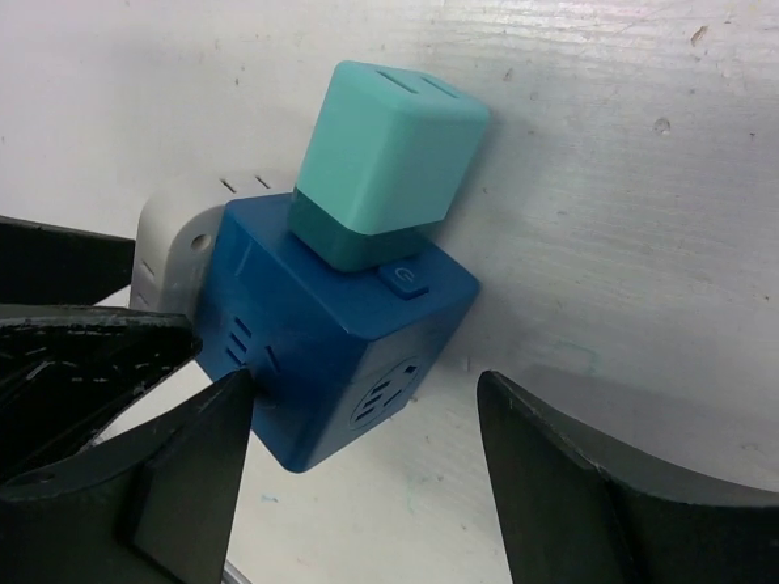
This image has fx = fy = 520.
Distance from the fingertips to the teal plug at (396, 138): 69 millimeters.
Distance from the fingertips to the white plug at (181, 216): 69 millimeters.
